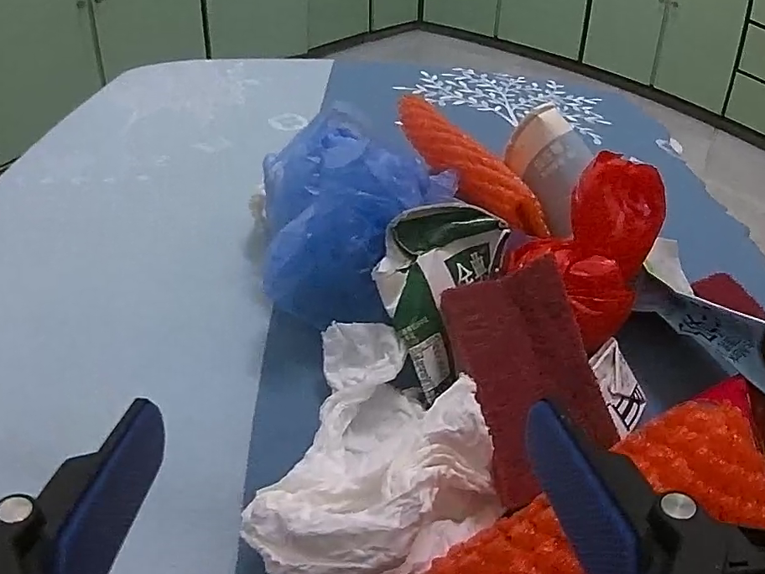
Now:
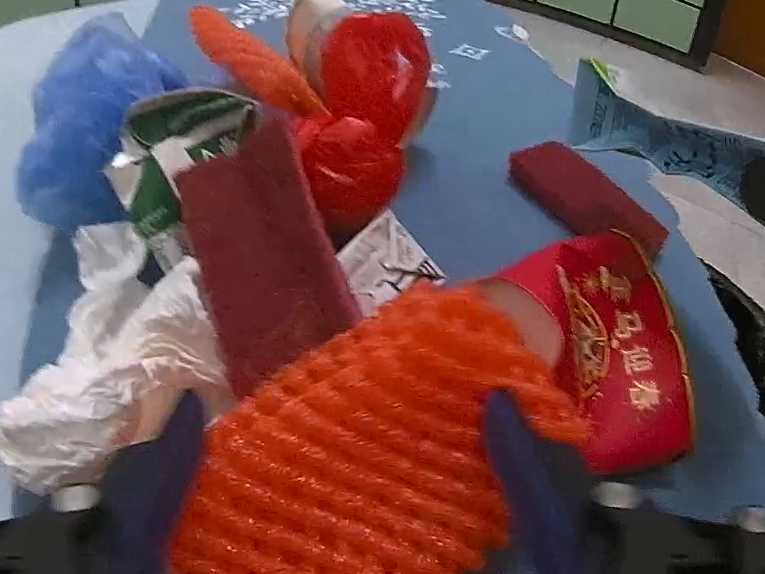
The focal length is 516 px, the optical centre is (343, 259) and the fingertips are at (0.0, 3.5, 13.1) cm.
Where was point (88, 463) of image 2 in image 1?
[383, 565]
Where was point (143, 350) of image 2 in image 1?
[426, 460]
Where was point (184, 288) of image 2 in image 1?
[468, 405]
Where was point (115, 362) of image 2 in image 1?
[395, 467]
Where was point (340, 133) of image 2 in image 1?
[590, 270]
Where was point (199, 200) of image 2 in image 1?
[473, 320]
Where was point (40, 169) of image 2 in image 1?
[294, 260]
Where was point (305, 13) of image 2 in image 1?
[536, 132]
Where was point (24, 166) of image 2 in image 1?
[280, 255]
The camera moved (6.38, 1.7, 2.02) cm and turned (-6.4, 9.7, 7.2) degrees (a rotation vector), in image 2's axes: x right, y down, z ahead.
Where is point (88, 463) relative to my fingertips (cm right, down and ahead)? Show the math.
Match in image 1: (383, 565)
Lens distortion: too large to triangulate
Depth ≈ 11.3 cm
Right of the camera ≈ -6.5 cm
Down from the camera ≈ 5.2 cm
Offset = (right, down, depth) − fingertips = (-6.5, 5.2, 11.3) − (0.0, 3.5, 13.1) = (-6.5, 1.7, -1.8) cm
Would the fingertips close on that exact spot? no
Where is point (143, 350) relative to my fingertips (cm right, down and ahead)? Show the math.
Match in image 1: (426, 460)
Lens distortion: too large to triangulate
Depth ≈ 13.4 cm
Right of the camera ≈ -5.5 cm
Down from the camera ≈ 2.5 cm
Offset = (right, down, depth) − fingertips = (-5.5, 2.5, 13.4) − (0.0, 3.5, 13.1) = (-5.5, -1.0, 0.3) cm
Would the fingertips close on that exact spot? no
